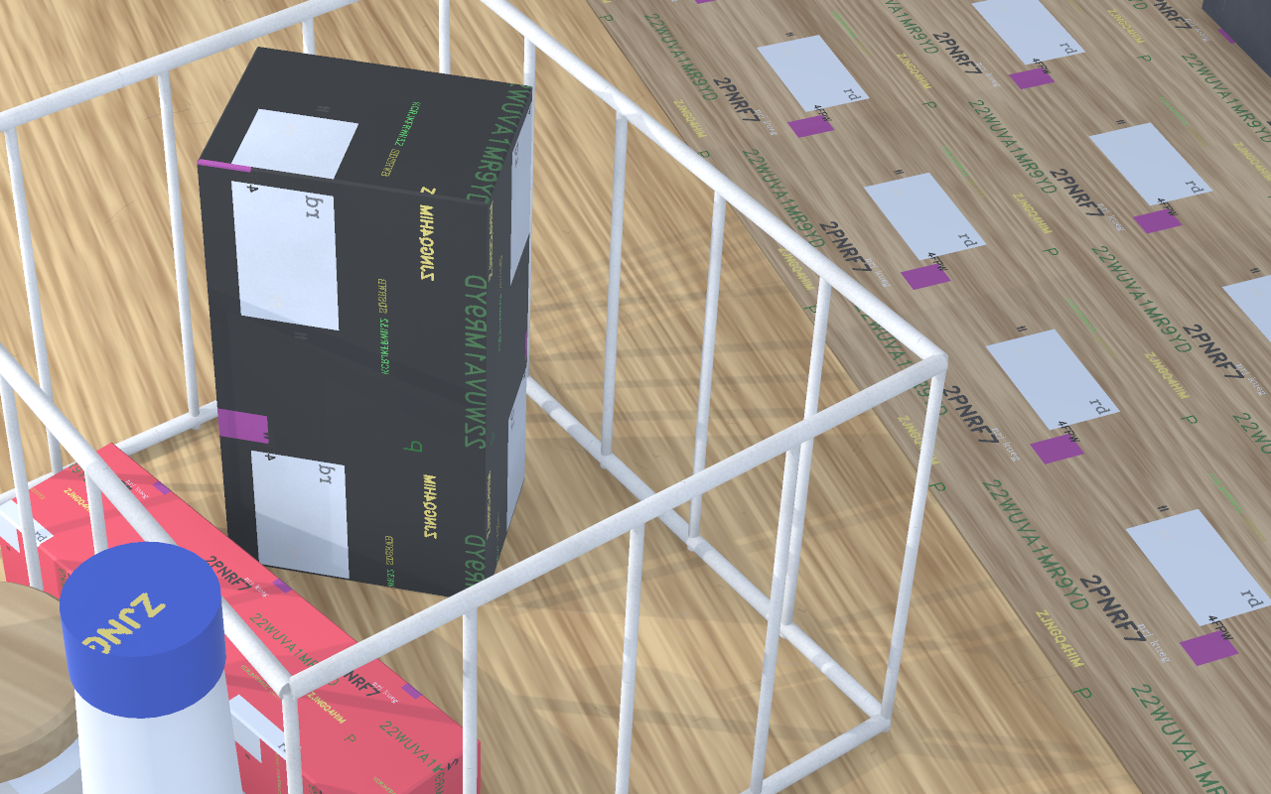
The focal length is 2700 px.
(1) What depth does the camera see the box at (369,317) at?
(A) 507 millimeters (B) 183 millimeters (C) 846 millimeters (D) 304 millimeters
Solution: C
(2) So how far away from us is the spot at pixel (649,722) in this picture?
(A) 887 millimeters (B) 189 millimeters (C) 87 millimeters (D) 410 millimeters
Solution: A
(3) Tell me if the spot at pixel (217,503) is nearer to the camera than 640 millimeters.
(A) No (B) Yes
Solution: A
(4) Judging from the image, how far is the box at (369,317) from the spot at pixel (685,537)?
(A) 93 millimeters (B) 272 millimeters (C) 54 millimeters (D) 159 millimeters
Solution: D
(5) Looking at this photo, what's the depth of the spot at pixel (349,350)?
(A) 857 millimeters (B) 180 millimeters (C) 393 millimeters (D) 82 millimeters
Solution: A
(6) camera to the spot at pixel (685,537) distance pls
(A) 944 millimeters (B) 640 millimeters (C) 434 millimeters
Solution: A
